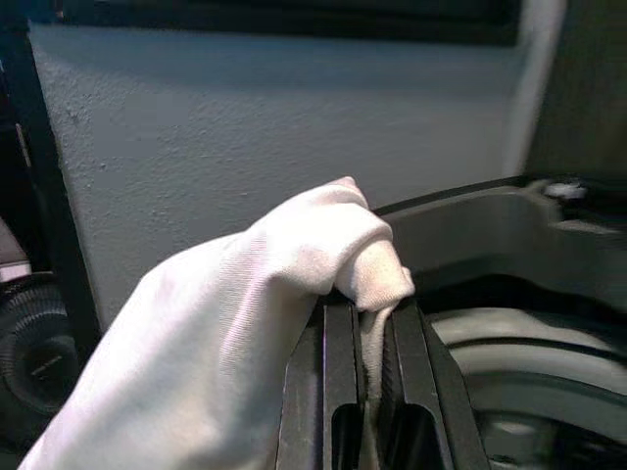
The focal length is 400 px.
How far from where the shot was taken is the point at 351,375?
70mm

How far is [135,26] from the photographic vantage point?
14.00 inches

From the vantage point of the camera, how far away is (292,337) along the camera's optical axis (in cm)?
8.7

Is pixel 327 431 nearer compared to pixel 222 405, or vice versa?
pixel 327 431

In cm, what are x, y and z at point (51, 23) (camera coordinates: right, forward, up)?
(-21.5, 32.7, 16.8)

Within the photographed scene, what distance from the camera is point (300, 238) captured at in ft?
0.280

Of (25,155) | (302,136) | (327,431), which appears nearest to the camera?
(327,431)

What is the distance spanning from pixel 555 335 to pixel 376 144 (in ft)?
0.979

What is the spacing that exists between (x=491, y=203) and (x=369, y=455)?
11.98 inches

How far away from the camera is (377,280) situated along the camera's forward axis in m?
0.081

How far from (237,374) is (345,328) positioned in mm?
27

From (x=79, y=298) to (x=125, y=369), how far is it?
376mm

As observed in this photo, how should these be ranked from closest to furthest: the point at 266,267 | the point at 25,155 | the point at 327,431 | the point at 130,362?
the point at 327,431 → the point at 266,267 → the point at 130,362 → the point at 25,155

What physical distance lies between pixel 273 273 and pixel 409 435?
0.127 ft

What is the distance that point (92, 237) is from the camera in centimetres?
40.2

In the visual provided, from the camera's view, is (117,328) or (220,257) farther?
(117,328)

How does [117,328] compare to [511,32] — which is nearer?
[117,328]

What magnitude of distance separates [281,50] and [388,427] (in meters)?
0.424

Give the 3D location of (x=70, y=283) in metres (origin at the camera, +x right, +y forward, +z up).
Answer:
(-0.252, 0.411, -0.056)

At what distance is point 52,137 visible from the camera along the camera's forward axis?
0.355 metres

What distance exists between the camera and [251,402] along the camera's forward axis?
89 millimetres

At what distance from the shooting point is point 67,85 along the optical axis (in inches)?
13.63

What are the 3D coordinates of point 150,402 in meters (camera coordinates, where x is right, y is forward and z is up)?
(-0.041, 0.100, -0.044)
